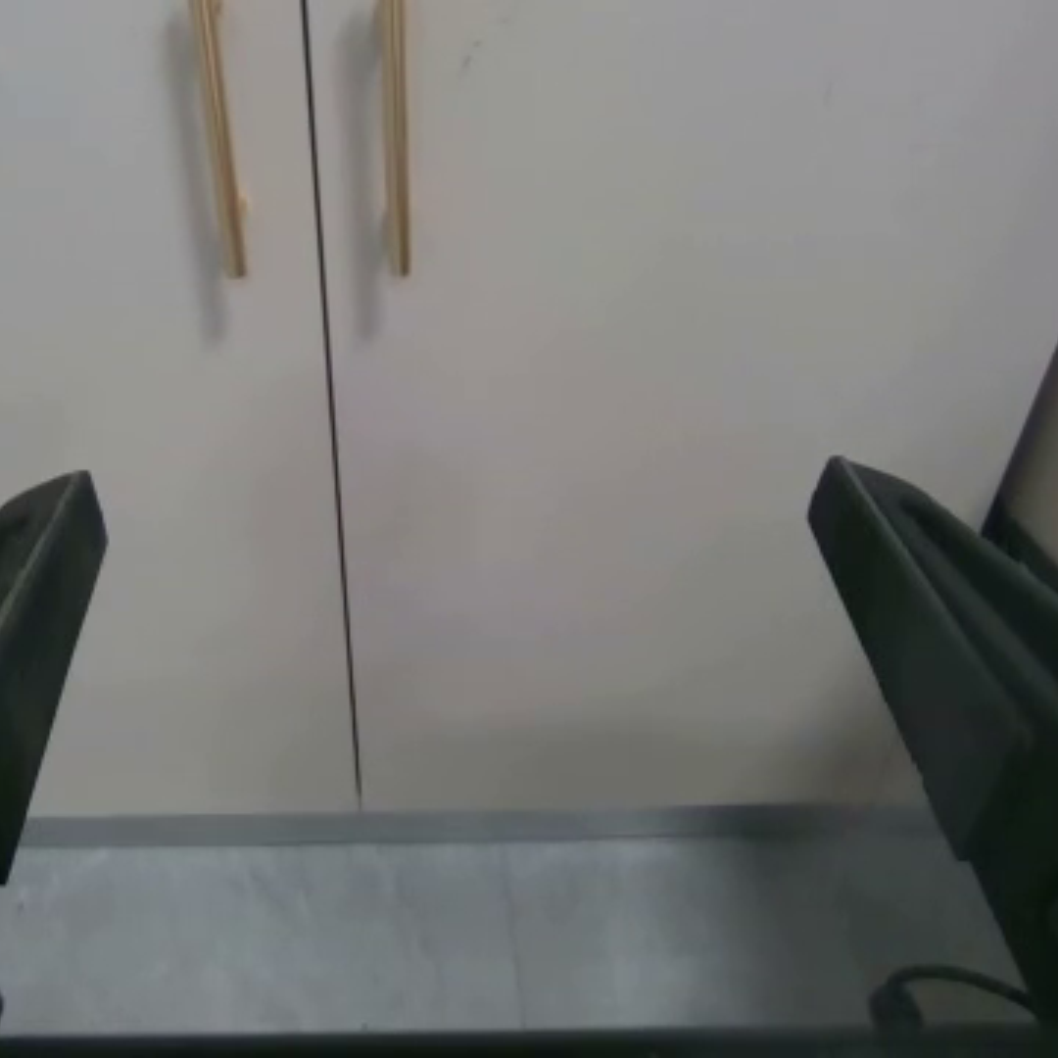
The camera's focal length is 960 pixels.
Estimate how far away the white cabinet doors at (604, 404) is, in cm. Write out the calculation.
Physical size ≈ 40.5 cm
Edge pixels: (336, 404), (1030, 404)
Size in pixels = 1030 − 336 = 694 px
Depth = focal length × physical size ÷ size in pixels = 960 × 40.5 ÷ 694 = 56.0 cm
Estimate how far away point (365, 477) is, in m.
0.581
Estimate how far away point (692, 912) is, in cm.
82.5
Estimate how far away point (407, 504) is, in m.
0.594
